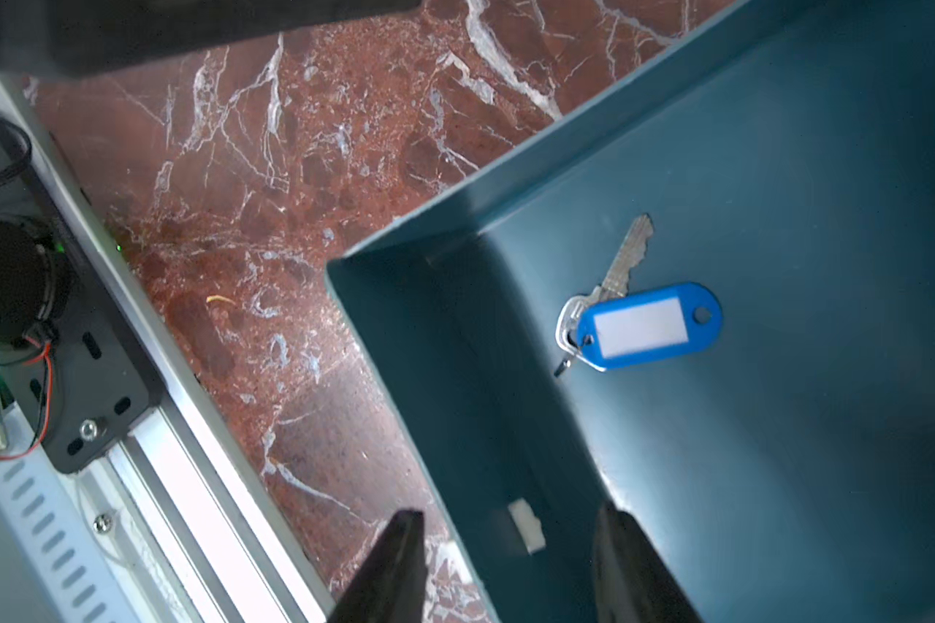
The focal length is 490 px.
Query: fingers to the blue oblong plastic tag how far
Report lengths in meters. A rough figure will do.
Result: 0.09
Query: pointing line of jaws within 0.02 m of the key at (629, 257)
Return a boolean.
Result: False
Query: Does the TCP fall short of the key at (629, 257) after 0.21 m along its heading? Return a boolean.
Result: False
